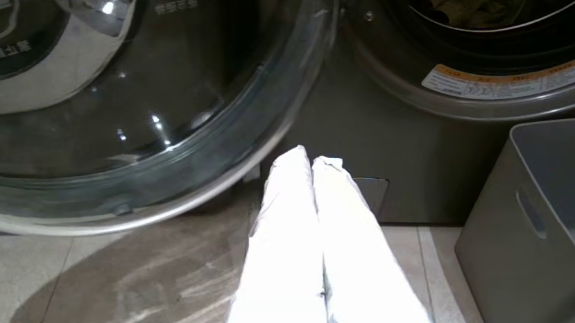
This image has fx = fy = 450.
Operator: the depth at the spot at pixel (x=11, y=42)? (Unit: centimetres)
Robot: 37.3 cm
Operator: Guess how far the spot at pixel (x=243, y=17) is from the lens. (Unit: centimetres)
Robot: 45.9 cm
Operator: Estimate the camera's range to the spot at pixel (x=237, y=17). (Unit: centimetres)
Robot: 45.7 cm
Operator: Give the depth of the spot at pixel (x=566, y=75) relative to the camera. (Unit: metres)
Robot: 0.674 m
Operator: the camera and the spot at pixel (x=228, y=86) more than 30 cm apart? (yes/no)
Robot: yes
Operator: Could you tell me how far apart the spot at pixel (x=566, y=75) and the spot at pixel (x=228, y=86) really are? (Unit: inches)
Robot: 19.7 in
